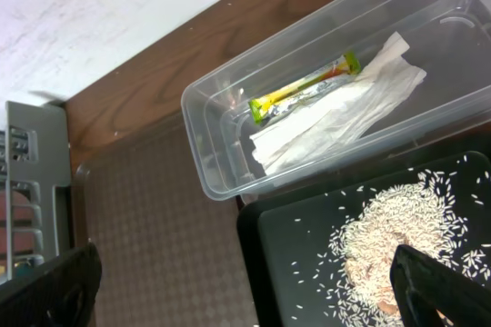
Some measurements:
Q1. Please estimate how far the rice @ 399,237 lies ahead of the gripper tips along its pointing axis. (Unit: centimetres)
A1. 17.1 centimetres.

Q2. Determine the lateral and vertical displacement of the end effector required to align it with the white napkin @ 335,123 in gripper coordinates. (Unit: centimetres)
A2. Right by 10.6 centimetres; down by 2.8 centimetres.

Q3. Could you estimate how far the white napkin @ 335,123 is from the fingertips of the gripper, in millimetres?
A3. 278 millimetres.

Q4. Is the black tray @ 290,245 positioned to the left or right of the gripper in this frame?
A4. Right.

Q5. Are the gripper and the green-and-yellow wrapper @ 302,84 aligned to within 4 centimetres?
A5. No.

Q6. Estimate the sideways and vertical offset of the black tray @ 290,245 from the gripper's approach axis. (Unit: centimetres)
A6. Right by 5.6 centimetres; down by 16.3 centimetres.

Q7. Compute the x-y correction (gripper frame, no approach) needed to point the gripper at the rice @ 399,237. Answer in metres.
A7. Right by 0.160 metres; down by 0.124 metres.

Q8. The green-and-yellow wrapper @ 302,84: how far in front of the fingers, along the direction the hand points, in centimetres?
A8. 27.8 centimetres.

